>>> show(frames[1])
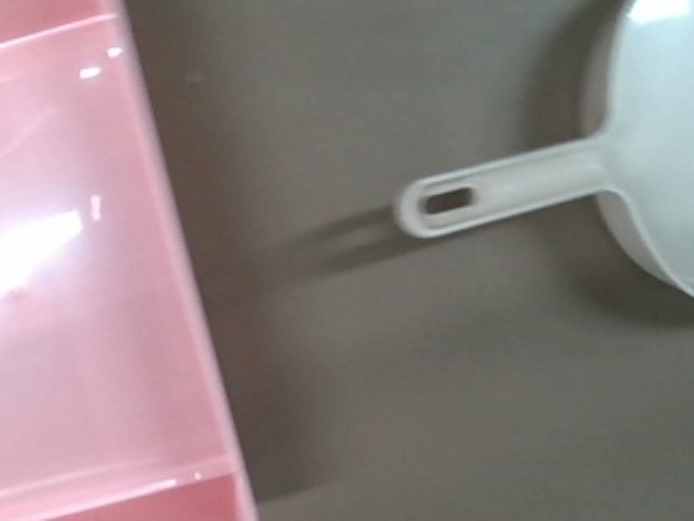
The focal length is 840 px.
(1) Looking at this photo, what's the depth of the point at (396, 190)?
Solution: about 54.0 centimetres
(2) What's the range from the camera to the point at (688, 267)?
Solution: about 56.0 centimetres
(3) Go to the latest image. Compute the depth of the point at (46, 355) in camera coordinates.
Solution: about 51.7 centimetres
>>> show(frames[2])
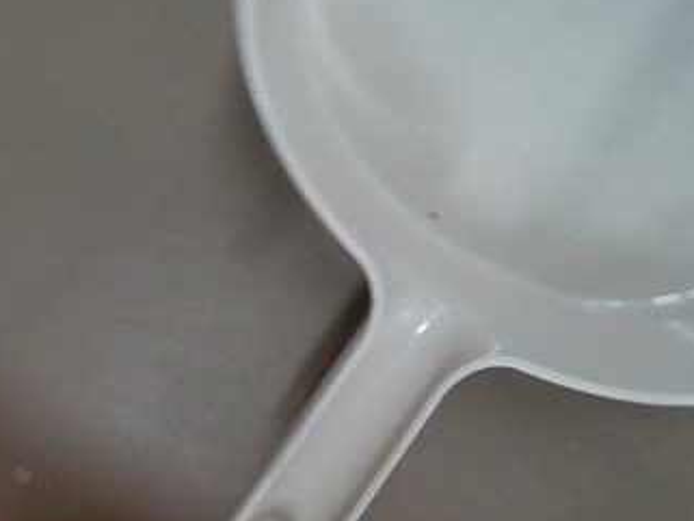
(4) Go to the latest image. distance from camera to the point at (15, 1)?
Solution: about 28.1 centimetres
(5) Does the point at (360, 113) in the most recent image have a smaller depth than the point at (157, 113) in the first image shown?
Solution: yes
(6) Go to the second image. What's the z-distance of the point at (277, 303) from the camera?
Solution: about 30.1 centimetres
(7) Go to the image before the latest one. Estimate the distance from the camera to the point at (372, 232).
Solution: about 53.9 centimetres
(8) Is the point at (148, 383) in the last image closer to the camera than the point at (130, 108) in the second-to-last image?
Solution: yes
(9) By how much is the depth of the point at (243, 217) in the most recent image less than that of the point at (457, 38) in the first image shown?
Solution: 24.5 centimetres
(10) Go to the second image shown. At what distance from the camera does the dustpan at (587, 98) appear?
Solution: about 28.0 centimetres
